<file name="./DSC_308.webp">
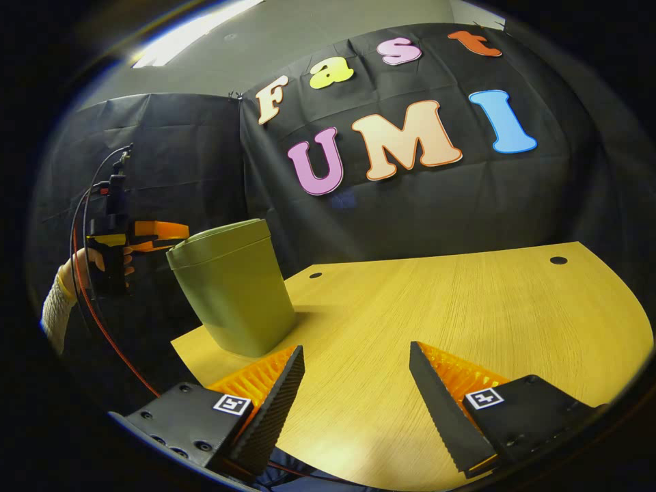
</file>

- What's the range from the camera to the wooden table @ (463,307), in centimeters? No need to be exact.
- 34 cm
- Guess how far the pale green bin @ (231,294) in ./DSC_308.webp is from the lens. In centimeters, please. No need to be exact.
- 35 cm
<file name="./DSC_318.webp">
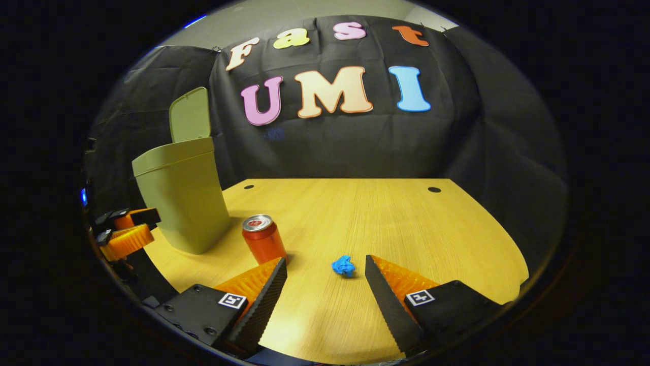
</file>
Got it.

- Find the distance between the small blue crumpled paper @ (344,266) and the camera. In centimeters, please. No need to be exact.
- 21 cm
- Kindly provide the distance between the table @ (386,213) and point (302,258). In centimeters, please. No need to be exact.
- 24 cm
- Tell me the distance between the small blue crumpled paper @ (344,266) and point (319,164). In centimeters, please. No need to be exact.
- 64 cm
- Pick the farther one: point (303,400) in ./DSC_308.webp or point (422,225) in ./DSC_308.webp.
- point (422,225) in ./DSC_308.webp
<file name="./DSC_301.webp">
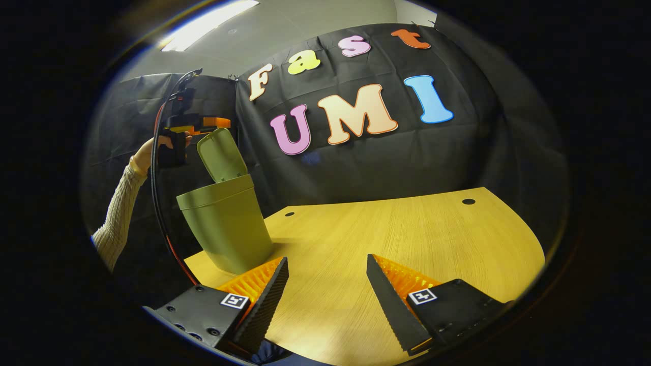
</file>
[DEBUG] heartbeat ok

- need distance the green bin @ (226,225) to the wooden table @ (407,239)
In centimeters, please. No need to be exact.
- 43 cm
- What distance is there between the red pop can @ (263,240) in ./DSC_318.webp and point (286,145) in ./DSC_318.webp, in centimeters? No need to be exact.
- 69 cm
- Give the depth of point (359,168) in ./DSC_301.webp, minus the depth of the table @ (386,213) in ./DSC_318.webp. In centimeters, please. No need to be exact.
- 36 cm
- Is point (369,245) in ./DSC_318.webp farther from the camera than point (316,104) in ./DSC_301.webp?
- nope
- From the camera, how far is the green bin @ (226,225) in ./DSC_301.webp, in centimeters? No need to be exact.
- 33 cm
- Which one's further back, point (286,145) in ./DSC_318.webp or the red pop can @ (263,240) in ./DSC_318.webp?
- point (286,145) in ./DSC_318.webp
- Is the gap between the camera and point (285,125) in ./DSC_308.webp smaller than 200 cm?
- yep
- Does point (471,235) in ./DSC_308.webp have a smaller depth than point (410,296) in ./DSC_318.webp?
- nope
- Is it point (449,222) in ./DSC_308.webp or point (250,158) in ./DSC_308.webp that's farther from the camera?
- point (250,158) in ./DSC_308.webp
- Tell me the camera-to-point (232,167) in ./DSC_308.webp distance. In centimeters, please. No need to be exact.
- 112 cm
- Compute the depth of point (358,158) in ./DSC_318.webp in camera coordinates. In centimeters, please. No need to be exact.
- 72 cm
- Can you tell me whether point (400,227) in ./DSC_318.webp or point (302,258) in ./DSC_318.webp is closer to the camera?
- point (302,258) in ./DSC_318.webp
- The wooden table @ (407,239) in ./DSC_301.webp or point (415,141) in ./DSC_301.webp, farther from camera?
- point (415,141) in ./DSC_301.webp
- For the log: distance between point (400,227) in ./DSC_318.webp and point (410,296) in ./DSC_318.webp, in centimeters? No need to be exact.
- 29 cm
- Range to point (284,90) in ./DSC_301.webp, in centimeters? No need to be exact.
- 81 cm
